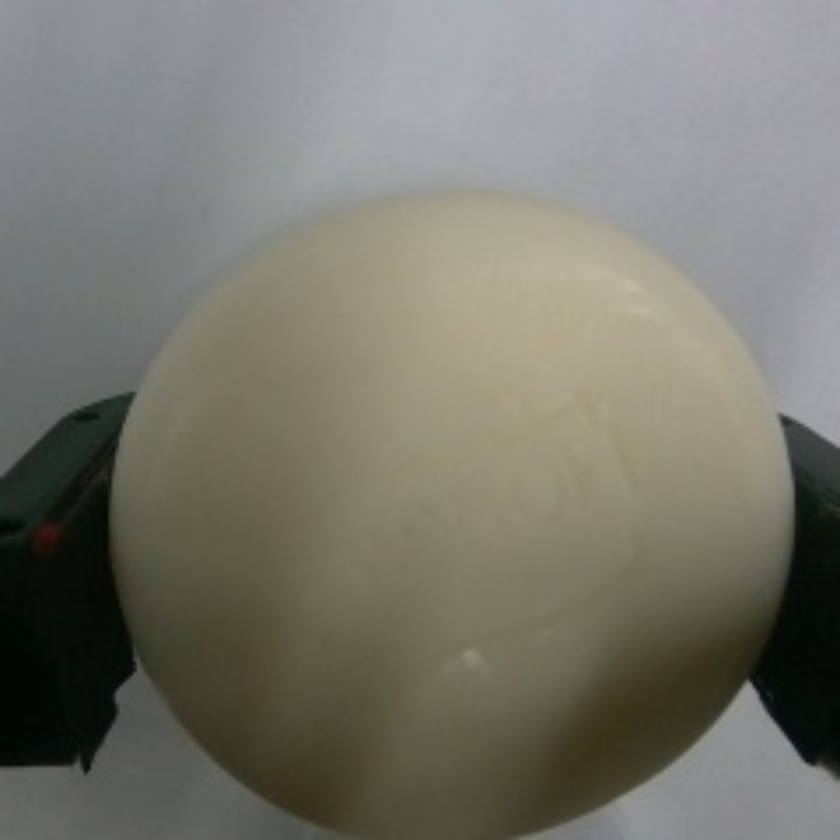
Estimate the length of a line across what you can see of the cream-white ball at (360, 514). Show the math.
True size ~ 6.6 cm
Opposite edges: (113, 514), (789, 514)
Apparent size = 789 - 113 = 676 px
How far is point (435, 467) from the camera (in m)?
0.067
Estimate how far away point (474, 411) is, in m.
0.066
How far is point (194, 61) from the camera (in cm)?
9.6
